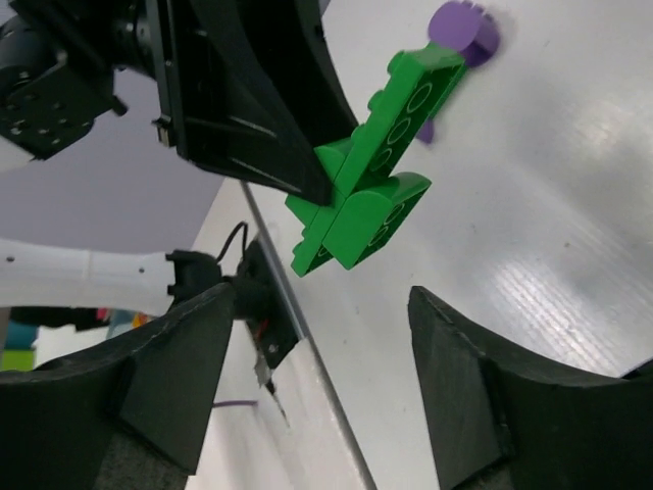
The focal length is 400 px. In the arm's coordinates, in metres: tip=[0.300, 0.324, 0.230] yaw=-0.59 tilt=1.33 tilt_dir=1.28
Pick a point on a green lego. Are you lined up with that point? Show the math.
Green lego: pixel (369, 195)
Going straight down, the gripper lands at: (560, 328)
Error right in the picture ≈ 0.011 m, ignoring height (the point only appears left of the landing spot because of the viewpoint)
Error up in the picture ≈ 0.040 m
Picture right, in the arm's axes = (cos(yaw), sin(yaw)) = (cos(-0.59), sin(-0.59)) = (0.831, -0.556)
Picture up, in the arm's axes = (-sin(yaw), cos(yaw)) = (0.556, 0.831)
Move = error right · picture right + error up · picture up = 0.011 · (0.831, -0.556) + 0.040 · (0.556, 0.831) = (0.031, 0.027) m
New position = tip + move = (0.300, 0.324) + (0.031, 0.027) = (0.331, 0.351) m
Distance to move = √(0.031² + 0.027²) = 0.041 m
Lined up (within 0.02 m)? 0.041 ≥ 0.02, so no
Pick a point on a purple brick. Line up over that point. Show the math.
Purple brick: pixel (464, 31)
Going straight down, the gripper lands at: (560, 328)
Error right in the picture ≈ -0.019 m
Error up in the picture ≈ 0.248 m
Picture right, in the arm's axes = (cos(yaw), sin(yaw)) = (cos(-0.59), sin(-0.59)) = (0.831, -0.556)
Picture up, in the arm's axes = (-sin(yaw), cos(yaw)) = (0.556, 0.831)
Move = error right · picture right + error up · picture up = -0.019 · (0.831, -0.556) + 0.248 · (0.556, 0.831) = (0.122, 0.217) m
New position = tip + move = (0.300, 0.324) + (0.122, 0.217) = (0.422, 0.541) m
Distance to move = √(0.122² + 0.217²) = 0.249 m
Lined up to begin with (within 0.02 m)? 0.249 ≥ 0.02, so no
